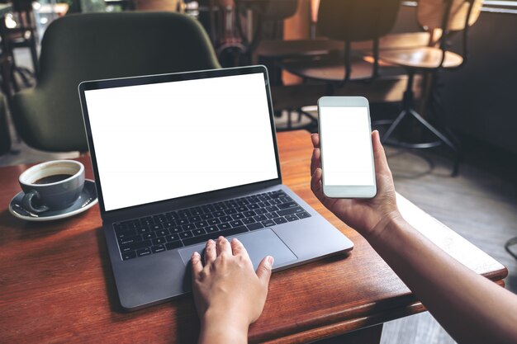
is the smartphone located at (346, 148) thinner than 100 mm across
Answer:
Yes
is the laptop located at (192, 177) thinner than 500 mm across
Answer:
Yes
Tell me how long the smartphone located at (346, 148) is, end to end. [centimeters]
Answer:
Around 14.1 cm
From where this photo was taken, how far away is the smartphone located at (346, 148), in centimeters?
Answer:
Around 81.2 cm
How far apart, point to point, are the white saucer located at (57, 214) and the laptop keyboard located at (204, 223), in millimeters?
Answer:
Around 214 mm
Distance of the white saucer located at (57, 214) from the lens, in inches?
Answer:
Around 33.0 in
